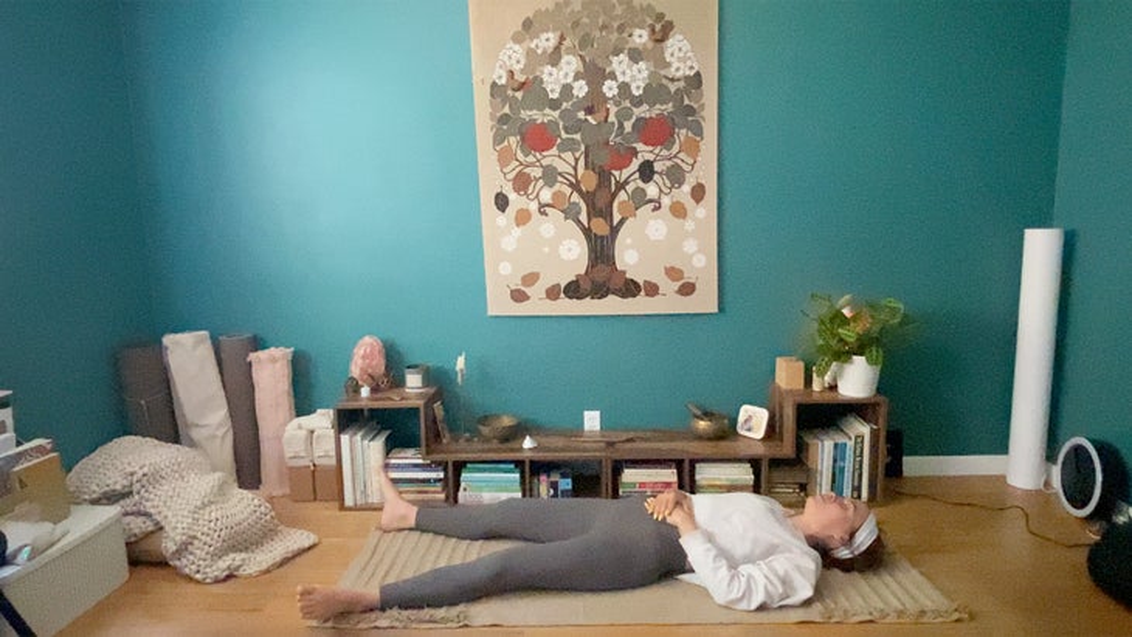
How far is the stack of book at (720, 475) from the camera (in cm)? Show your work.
Edge pixels: (693, 477), (755, 477)
Physical span ≈ 25.6 cm
Span in pixels = 755 − 693 = 62 px
Focal length ≈ 720 px
Depth = focal length × physical span ÷ span in pixels = 720 × 25.6 ÷ 62 = 297.3 cm
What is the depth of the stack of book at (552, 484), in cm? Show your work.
Edge pixels: (531, 482), (573, 482)
Physical span ≈ 17.9 cm
Span in pixels = 573 − 531 = 42 px
Depth = focal length × physical span ÷ span in pixels = 720 × 17.9 ÷ 42 = 306.9 cm
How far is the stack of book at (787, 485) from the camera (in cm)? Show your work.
Edge pixels: (788, 461), (788, 508)
Physical span ≈ 19.9 cm
Span in pixels = 508 − 461 = 47 px
Depth = focal length × physical span ÷ span in pixels = 720 × 19.9 ÷ 47 = 304.9 cm
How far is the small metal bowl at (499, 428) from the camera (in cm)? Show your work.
Edge pixels: (477, 427), (521, 427)
Physical span ≈ 19.3 cm
Span in pixels = 521 − 477 = 44 px
Depth = focal length × physical span ÷ span in pixels = 720 × 19.3 ÷ 44 = 315.8 cm
